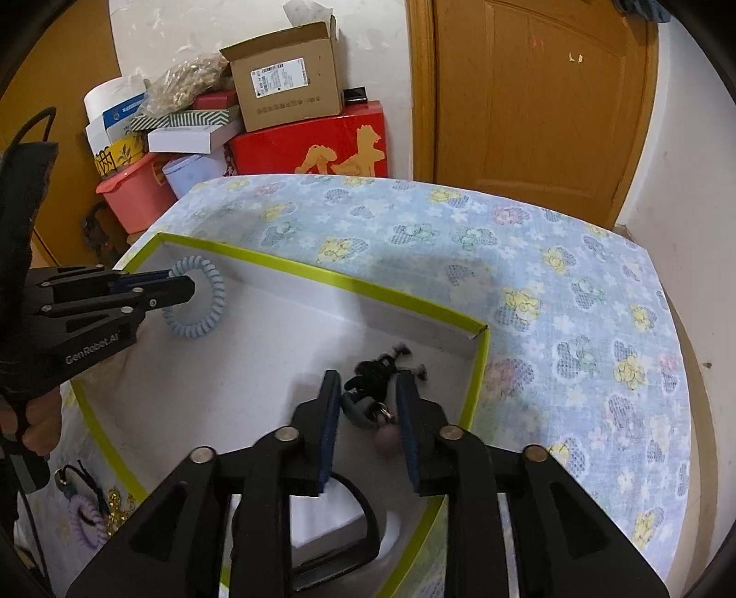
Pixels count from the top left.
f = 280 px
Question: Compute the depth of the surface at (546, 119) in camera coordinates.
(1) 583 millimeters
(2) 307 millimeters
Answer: (1) 583 millimeters

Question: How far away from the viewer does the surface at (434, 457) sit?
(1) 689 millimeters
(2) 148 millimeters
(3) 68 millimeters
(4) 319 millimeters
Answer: (3) 68 millimeters

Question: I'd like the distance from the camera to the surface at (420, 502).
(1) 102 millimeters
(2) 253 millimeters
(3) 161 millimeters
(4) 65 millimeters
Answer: (1) 102 millimeters

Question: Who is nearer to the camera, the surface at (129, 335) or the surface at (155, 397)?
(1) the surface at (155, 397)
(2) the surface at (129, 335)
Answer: (2) the surface at (129, 335)

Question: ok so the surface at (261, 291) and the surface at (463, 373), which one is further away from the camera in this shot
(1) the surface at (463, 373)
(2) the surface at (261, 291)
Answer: (2) the surface at (261, 291)

